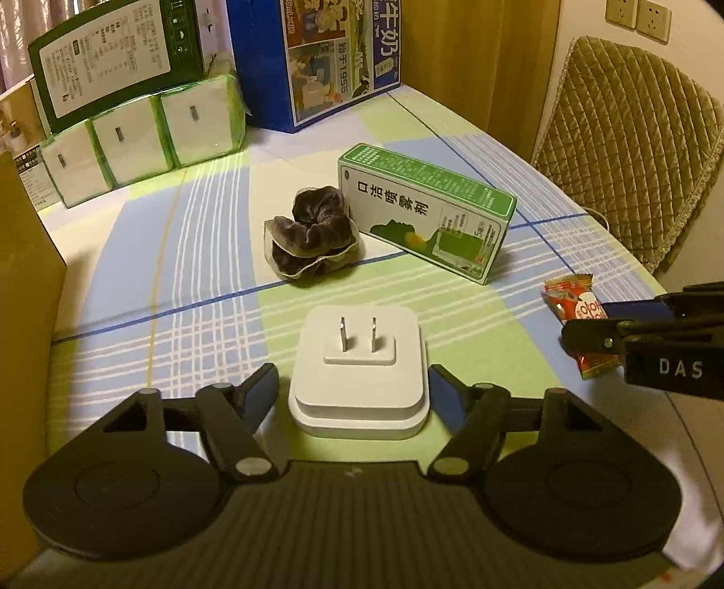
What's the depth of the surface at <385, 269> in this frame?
22.3 centimeters
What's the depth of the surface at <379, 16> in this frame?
39.1 centimeters
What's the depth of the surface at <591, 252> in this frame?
23.4 centimeters
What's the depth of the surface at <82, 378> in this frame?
16.3 centimeters
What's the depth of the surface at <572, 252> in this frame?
23.5 centimeters
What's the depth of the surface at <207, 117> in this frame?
30.8 centimeters
